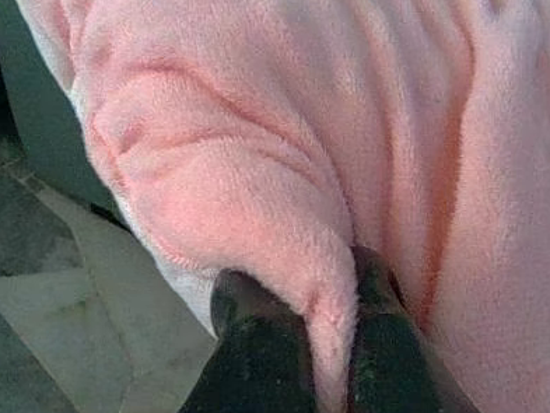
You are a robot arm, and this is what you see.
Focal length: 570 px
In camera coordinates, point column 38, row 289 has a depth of 0.891 metres.
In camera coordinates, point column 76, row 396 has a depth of 0.798 metres.
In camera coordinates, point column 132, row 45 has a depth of 0.113 metres.
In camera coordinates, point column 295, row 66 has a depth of 0.108 metres.
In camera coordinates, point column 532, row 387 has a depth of 0.087 metres.
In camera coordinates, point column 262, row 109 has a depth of 0.100 metres.
